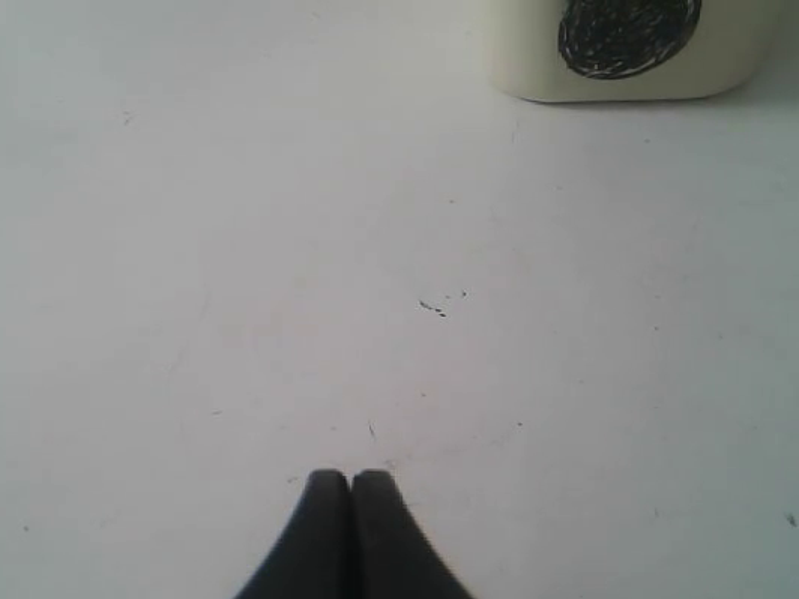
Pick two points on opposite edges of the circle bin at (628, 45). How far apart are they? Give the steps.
True size ≈ 14.5 cm
Edge pixels: (490, 51), (765, 51)
Size in the image = 765 - 490 = 275 px
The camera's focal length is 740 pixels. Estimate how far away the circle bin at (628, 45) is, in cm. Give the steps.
Distance from the camera = focal length * true size / size in the image = 740 * 14.5 / 275 = 39.0 cm
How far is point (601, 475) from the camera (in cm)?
25.8
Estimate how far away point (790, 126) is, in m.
0.396
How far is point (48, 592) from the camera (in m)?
0.246
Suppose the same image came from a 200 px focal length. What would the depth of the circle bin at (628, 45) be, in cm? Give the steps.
Distance from the camera = focal length * true size / size in the image = 200 * 14.5 / 275 = 10.5 cm
